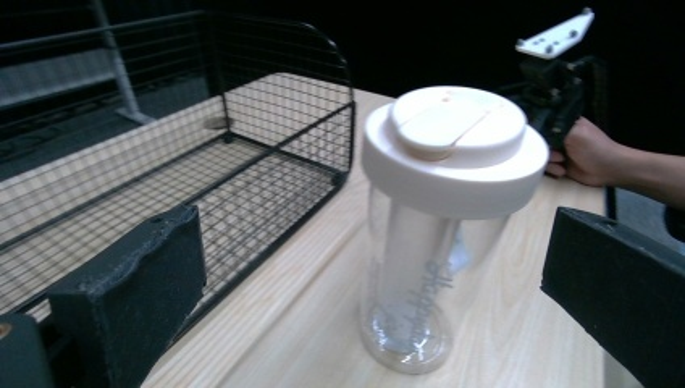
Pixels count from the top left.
**I'd like the distance from the camera to the bottle seen at column 440, row 235.**
Roughly 6.2in

**i need the depth for the spot at pixel column 645, row 154**
Roughly 15.5in

**which of the spot at pixel column 511, row 265 and the spot at pixel column 417, row 178 does the camera see from farther away**
The spot at pixel column 511, row 265

